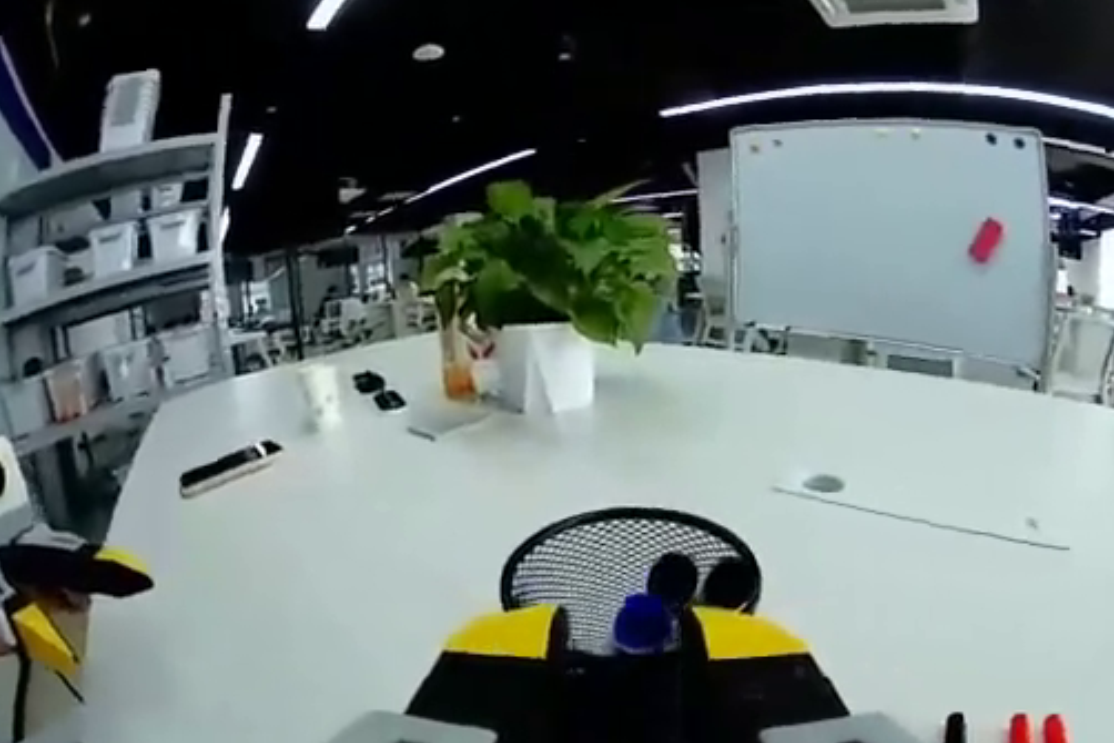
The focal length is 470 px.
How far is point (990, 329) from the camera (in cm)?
83.4
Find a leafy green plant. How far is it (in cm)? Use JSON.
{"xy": [535, 258], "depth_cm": 55.5}
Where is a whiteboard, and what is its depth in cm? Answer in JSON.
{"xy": [855, 214], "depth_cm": 100.8}
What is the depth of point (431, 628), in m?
0.250
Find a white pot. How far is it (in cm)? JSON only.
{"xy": [544, 358], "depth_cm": 62.4}
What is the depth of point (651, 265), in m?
0.624
